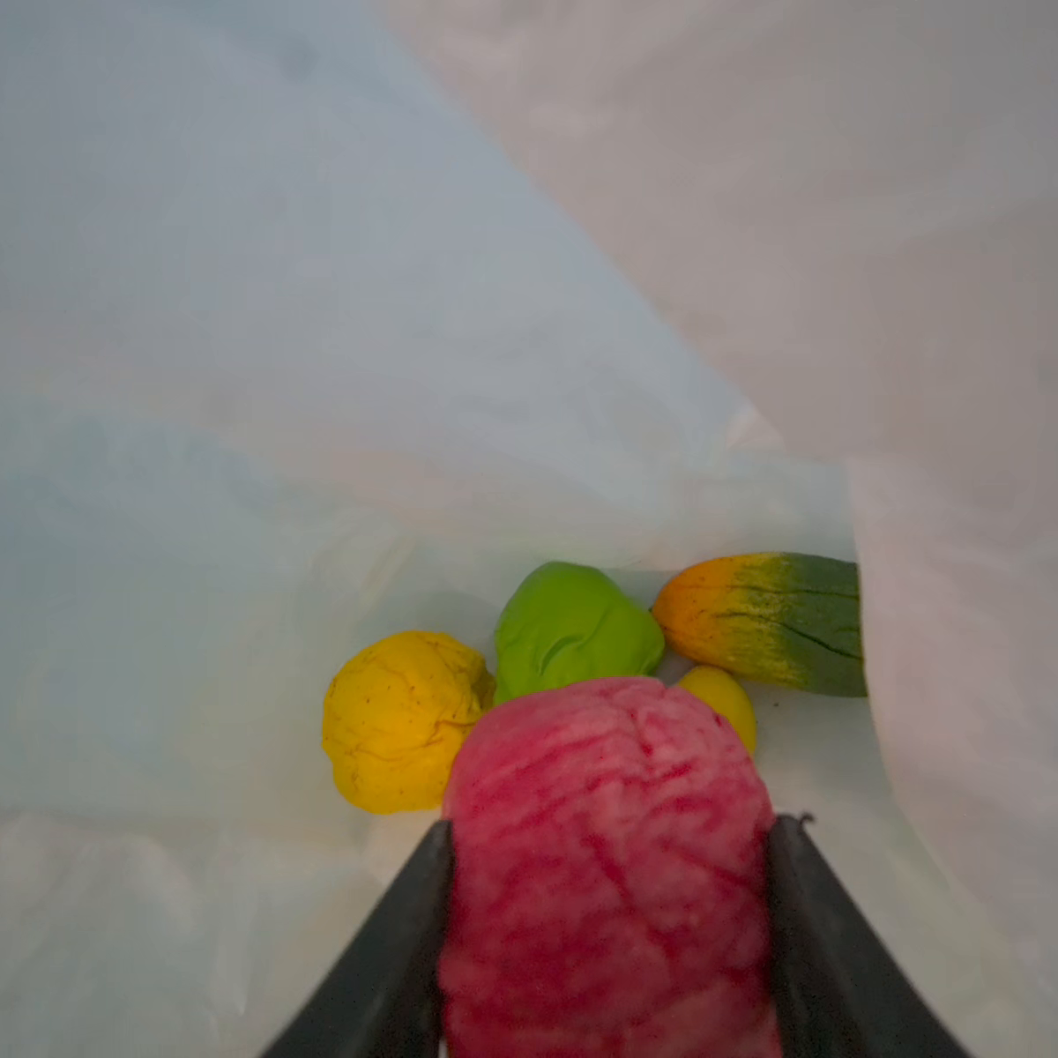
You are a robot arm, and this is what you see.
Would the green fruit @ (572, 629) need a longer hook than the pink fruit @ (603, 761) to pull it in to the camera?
Yes.
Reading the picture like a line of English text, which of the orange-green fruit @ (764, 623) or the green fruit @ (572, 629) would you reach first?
The green fruit.
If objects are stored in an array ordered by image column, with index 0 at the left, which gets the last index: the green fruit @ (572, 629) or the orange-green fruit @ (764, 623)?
The orange-green fruit.
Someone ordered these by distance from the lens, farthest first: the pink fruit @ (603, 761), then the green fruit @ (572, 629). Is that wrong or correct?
Wrong.
